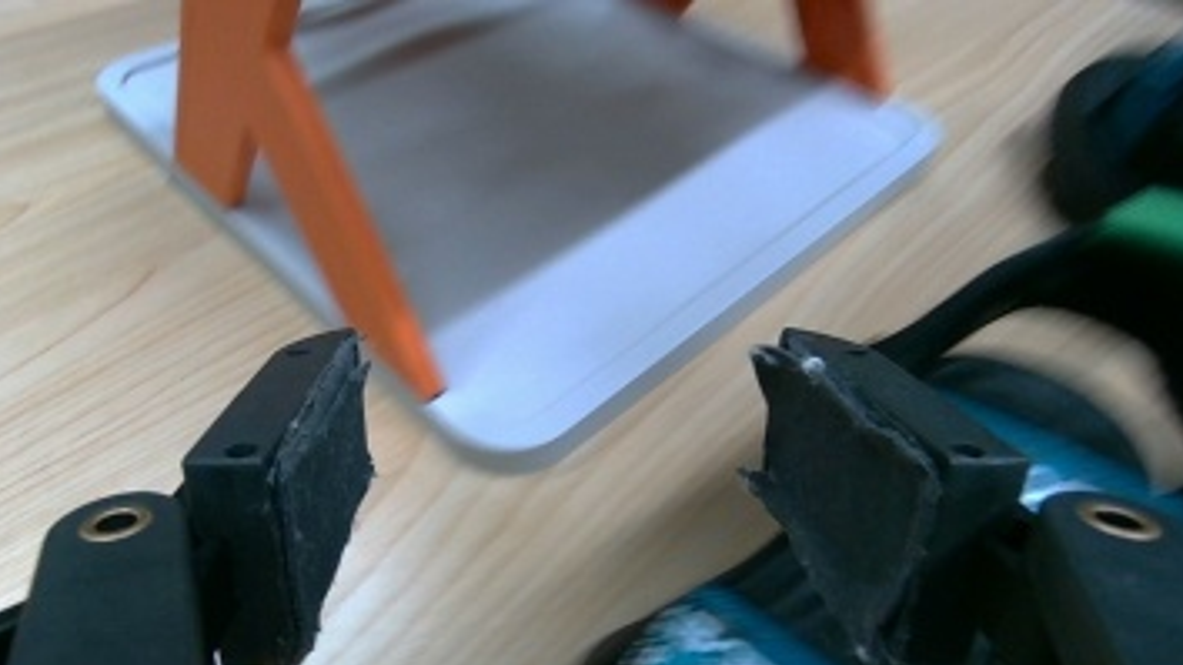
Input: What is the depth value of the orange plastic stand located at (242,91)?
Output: approx. 0.179 m
